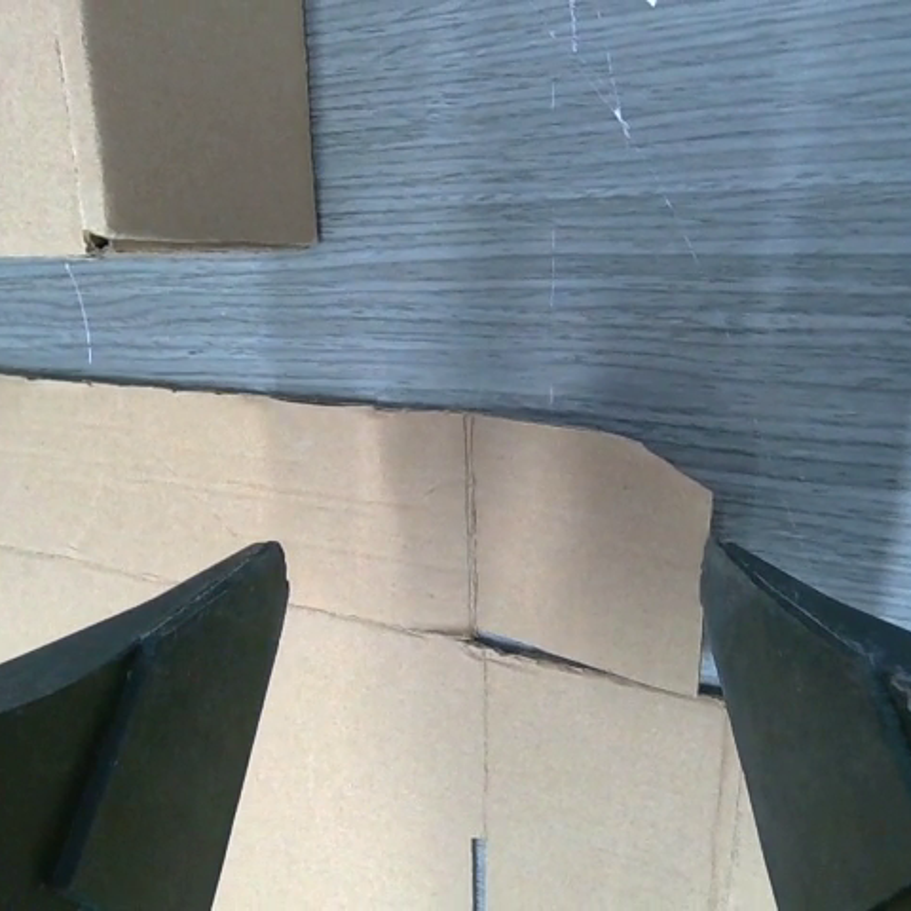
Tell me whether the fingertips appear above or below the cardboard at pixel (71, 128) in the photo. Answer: In the photo, the fingertips are below the cardboard at pixel (71, 128).
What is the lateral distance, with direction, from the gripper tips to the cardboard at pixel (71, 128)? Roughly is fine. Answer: Something like 0.07 m to the left.
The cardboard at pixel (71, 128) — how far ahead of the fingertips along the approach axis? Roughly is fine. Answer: I'd say 0.04 m.
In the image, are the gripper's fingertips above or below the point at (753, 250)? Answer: In the image, the gripper's fingertips are below the point at (753, 250).
